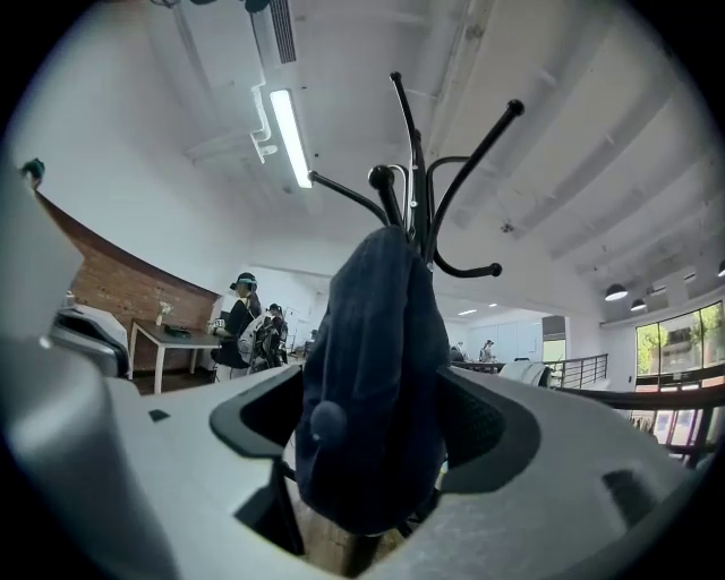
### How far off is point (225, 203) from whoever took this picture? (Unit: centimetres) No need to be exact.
225 cm

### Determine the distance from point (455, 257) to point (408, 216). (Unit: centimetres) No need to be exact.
333 cm

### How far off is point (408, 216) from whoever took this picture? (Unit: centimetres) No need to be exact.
24 cm

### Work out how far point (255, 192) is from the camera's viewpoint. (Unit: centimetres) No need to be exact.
247 cm

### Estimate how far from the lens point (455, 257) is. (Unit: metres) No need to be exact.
3.05 m

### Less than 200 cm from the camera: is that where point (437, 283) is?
no

